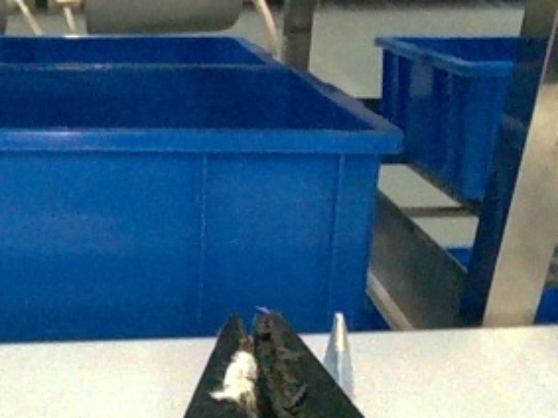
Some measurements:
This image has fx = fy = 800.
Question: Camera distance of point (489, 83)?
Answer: Roughly 96.2 centimetres.

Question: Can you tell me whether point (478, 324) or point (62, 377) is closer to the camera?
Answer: Point (62, 377) is the nearer one.

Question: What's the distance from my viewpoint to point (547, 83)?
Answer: I'd estimate 48.7 centimetres.

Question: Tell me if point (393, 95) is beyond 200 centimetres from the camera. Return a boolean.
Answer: false

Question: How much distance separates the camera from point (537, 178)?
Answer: It's about 52.1 centimetres away.

